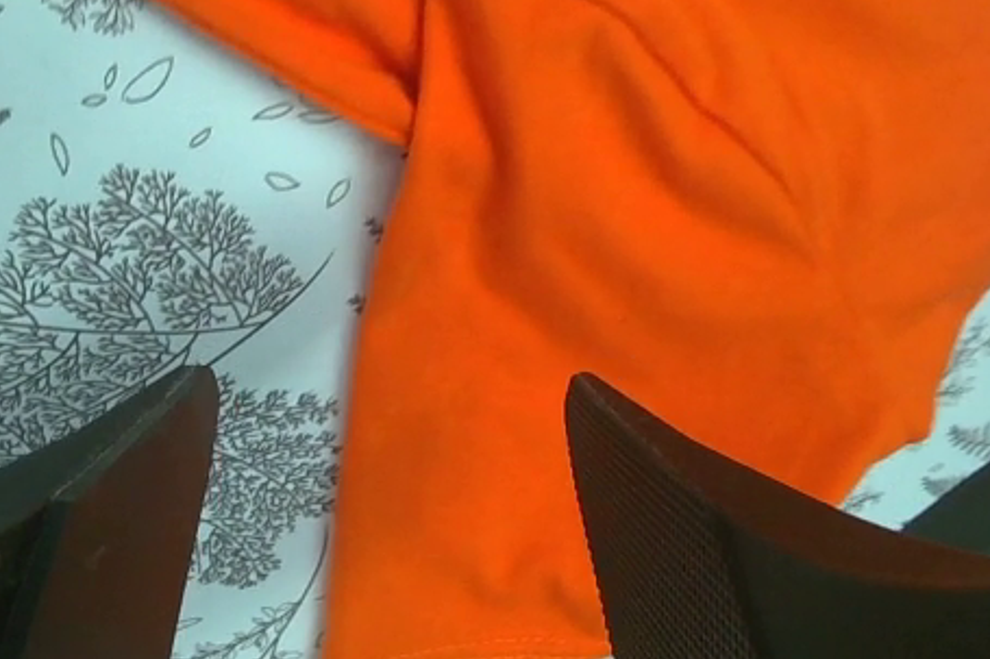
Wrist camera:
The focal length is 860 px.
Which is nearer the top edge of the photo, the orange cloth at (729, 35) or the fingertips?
The orange cloth at (729, 35).
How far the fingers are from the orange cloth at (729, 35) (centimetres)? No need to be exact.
About 11 centimetres.
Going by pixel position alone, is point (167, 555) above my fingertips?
No.
